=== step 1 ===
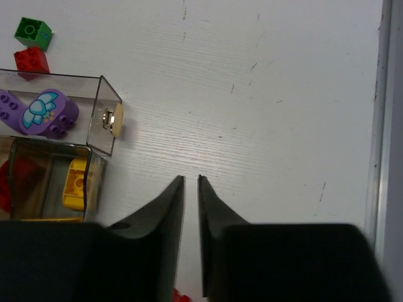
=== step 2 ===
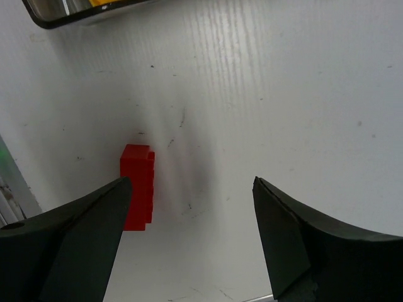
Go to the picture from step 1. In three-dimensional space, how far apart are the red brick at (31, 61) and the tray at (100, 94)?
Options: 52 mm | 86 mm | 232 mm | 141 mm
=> 141 mm
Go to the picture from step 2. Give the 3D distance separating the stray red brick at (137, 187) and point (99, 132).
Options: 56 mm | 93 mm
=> 56 mm
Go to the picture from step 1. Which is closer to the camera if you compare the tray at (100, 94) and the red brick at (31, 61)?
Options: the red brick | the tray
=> the tray
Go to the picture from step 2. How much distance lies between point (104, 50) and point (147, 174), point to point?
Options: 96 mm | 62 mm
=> 96 mm
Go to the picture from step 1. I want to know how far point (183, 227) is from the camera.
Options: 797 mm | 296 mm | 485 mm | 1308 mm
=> 296 mm
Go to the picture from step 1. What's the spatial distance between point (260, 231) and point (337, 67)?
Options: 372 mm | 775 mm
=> 372 mm
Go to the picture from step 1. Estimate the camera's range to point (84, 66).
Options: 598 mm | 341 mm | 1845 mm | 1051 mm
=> 341 mm
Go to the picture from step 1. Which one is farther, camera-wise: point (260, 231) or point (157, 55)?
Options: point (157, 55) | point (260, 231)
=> point (157, 55)
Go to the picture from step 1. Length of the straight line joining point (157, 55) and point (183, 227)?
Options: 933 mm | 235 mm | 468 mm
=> 235 mm
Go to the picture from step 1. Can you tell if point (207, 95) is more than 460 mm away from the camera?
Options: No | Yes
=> No
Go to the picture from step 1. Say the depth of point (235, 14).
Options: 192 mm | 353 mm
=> 353 mm
